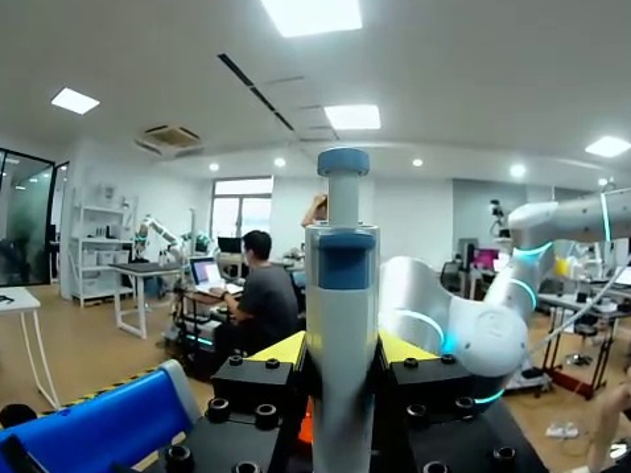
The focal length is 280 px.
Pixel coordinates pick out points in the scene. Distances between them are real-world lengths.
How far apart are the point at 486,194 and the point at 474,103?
3137mm

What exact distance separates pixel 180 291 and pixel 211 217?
14.915ft

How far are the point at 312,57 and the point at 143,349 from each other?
3094 mm

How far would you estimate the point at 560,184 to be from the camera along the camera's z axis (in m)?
4.178

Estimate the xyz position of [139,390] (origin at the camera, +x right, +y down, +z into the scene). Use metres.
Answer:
(-0.166, 0.141, 0.192)

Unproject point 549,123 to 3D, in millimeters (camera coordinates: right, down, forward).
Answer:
(2736, -1335, 2240)

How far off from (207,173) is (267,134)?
2502 millimetres

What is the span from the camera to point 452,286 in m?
4.461

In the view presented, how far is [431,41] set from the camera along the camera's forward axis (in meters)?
1.587

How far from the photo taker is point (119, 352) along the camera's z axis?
79.91 inches

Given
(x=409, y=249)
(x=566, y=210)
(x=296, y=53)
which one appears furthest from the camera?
(x=409, y=249)

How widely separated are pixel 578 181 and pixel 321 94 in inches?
214.27

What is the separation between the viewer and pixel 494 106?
2.289 metres

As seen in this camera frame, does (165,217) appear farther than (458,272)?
Yes

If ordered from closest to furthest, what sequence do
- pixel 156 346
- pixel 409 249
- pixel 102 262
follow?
1. pixel 156 346
2. pixel 102 262
3. pixel 409 249

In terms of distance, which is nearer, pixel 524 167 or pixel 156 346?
pixel 156 346

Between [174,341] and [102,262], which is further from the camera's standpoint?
[102,262]

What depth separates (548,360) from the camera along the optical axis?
1.957 metres

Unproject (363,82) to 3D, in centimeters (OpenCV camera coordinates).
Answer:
(42.8, -144.4, 232.0)

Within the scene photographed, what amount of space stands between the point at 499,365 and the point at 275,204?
5.711m

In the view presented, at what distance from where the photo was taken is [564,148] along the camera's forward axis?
2.721 meters

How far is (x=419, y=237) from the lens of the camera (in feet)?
16.747

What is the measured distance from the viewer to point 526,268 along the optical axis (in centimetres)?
42.9
